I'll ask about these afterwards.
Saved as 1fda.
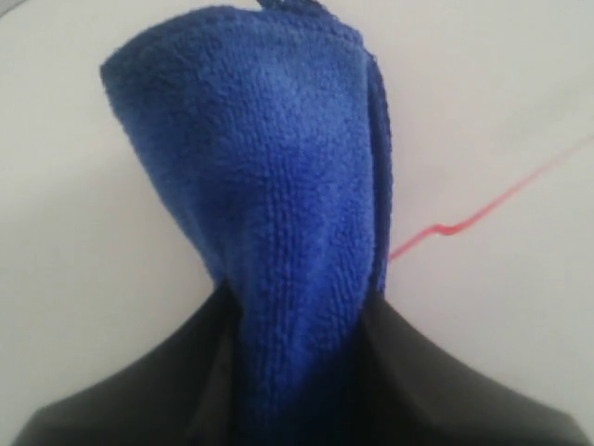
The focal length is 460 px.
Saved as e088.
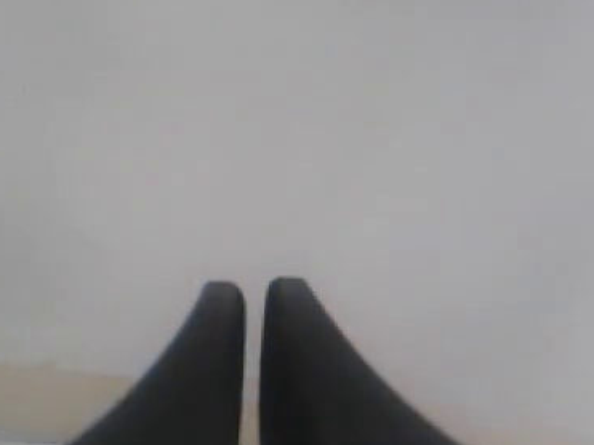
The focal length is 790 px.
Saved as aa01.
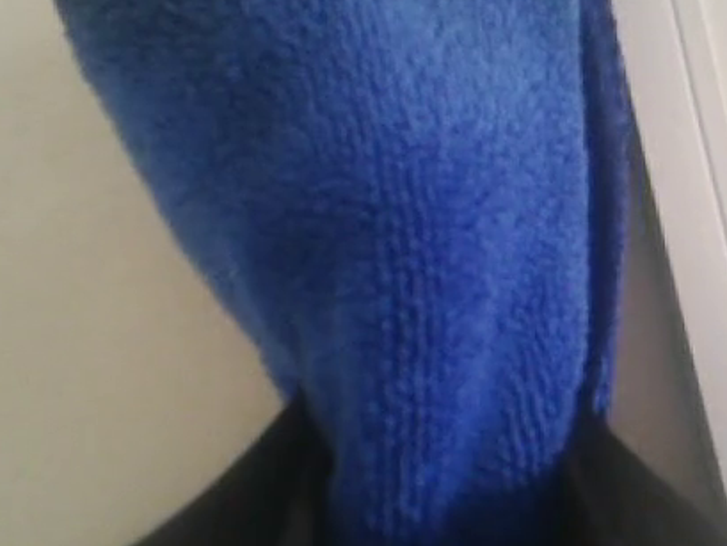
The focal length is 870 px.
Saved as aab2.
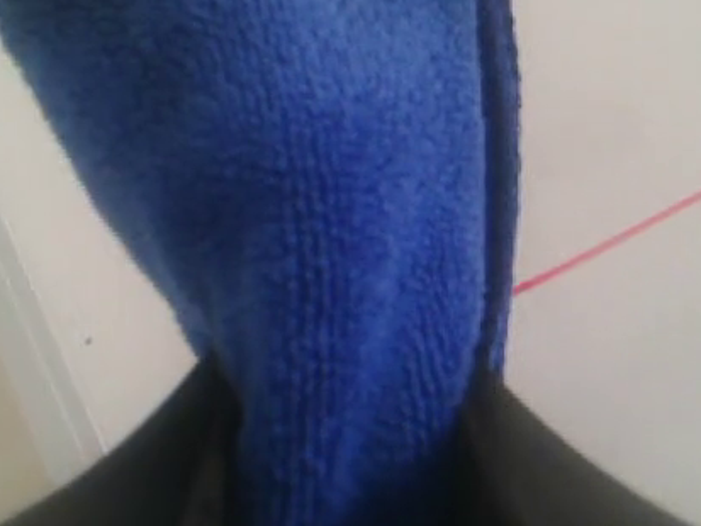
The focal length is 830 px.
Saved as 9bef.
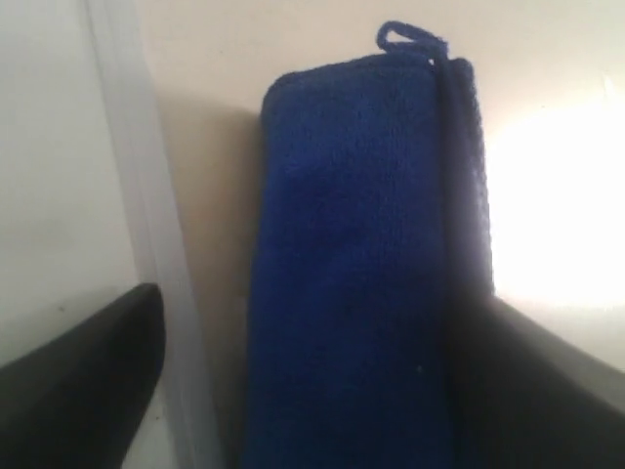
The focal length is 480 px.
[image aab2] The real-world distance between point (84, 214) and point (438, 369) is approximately 12.9cm.
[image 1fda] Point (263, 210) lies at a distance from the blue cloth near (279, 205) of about 0.3cm.
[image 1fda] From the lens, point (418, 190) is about 14.8cm away.
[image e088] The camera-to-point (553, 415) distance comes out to 106.5cm.
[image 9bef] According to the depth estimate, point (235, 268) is 15.8cm from the camera.
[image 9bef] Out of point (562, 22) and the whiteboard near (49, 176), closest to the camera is the whiteboard near (49, 176).
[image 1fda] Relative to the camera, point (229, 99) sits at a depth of 8.8cm.
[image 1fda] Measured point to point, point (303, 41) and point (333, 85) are 1.1cm apart.
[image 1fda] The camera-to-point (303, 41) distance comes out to 9.3cm.
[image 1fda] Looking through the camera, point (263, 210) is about 8.9cm away.
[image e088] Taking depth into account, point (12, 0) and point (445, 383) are 66.3cm apart.
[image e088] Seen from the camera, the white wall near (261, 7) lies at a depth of 64.6cm.
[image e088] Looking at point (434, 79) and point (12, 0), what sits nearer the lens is point (12, 0).
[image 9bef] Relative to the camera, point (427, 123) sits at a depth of 11.8cm.
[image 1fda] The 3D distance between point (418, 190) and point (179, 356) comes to 9.7cm.
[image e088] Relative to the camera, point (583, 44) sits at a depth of 76.8cm.
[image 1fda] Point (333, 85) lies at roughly 9.6cm from the camera.
